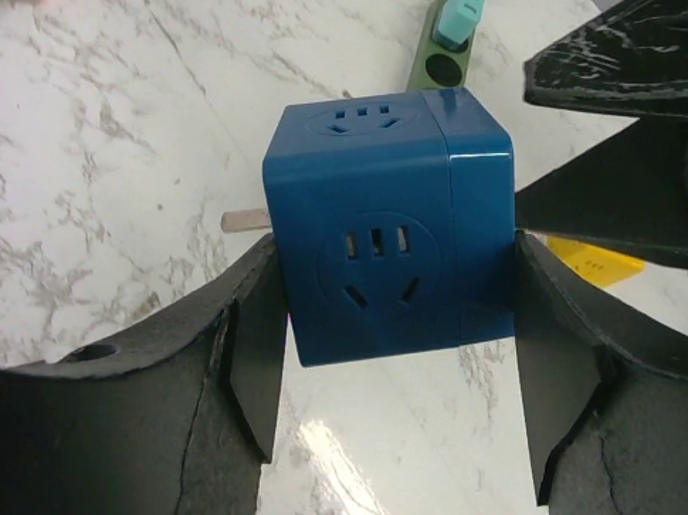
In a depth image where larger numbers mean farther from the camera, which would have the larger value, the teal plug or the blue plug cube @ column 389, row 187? the teal plug
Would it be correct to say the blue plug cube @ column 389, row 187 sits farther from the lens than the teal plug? no
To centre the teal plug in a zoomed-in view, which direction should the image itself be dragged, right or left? left
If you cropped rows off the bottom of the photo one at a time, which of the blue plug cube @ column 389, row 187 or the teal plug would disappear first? the blue plug cube
